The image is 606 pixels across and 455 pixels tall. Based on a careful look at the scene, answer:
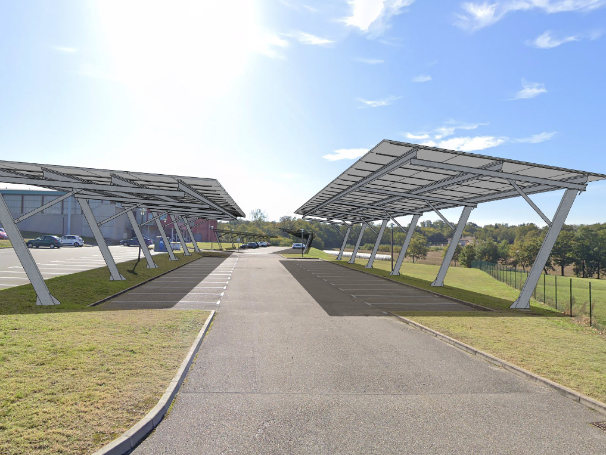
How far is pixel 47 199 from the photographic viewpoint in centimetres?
7180

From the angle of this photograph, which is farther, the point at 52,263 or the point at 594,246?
the point at 594,246

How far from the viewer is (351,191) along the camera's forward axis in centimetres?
2077

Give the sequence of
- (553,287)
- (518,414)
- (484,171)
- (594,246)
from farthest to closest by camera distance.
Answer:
(594,246) → (553,287) → (484,171) → (518,414)

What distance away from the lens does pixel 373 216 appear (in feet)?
117

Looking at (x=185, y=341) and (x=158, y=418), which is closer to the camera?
(x=158, y=418)

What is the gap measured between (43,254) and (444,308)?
36.2m

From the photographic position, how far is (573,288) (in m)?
35.5

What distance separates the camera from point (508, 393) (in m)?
6.17

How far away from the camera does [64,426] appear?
4148 millimetres

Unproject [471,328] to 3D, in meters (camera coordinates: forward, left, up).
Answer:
(10.46, -5.07, -3.05)

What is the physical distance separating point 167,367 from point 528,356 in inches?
311

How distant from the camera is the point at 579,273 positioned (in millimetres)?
78059

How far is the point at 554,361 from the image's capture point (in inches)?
305

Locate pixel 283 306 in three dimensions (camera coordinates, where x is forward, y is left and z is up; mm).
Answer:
(13243, 775, -3096)

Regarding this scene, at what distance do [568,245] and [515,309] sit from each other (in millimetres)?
79575

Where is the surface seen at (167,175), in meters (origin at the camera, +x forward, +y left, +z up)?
(16.17, 6.66, 2.53)

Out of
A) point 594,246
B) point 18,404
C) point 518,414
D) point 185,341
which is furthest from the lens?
point 594,246

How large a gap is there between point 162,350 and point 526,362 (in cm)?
785

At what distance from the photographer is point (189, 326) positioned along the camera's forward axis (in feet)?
30.3

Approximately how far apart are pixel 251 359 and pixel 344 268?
2680 centimetres

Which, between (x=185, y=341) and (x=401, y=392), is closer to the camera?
(x=401, y=392)

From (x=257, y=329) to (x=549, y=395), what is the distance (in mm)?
6681
